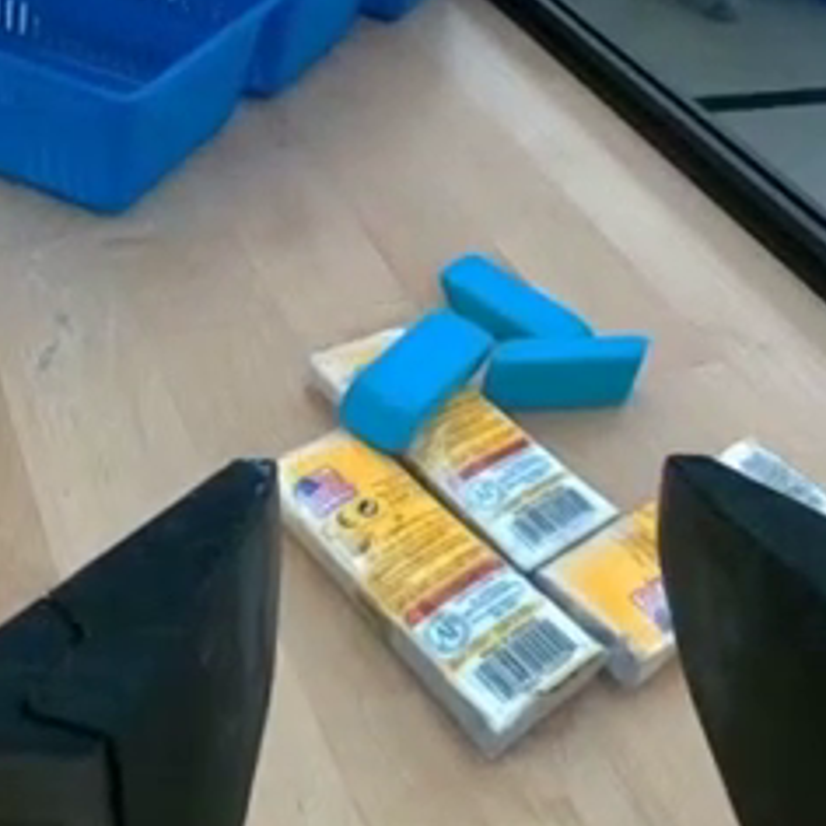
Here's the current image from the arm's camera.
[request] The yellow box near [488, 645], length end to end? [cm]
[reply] 9.5
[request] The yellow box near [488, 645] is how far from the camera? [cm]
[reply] 26.8
